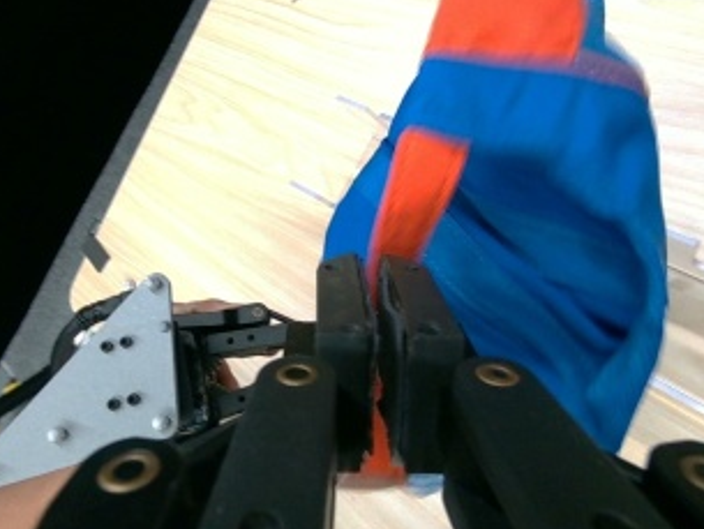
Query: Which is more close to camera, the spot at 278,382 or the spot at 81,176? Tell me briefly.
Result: Going with the spot at 278,382.
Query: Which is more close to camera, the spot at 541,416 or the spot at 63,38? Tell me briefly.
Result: Going with the spot at 541,416.
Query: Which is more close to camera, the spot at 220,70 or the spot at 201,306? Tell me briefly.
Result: Going with the spot at 201,306.
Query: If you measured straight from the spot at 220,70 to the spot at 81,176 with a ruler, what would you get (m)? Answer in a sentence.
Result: The distance is about 0.892 meters.
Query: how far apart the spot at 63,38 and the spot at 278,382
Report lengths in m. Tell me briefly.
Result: Somewhere around 1.194 meters.
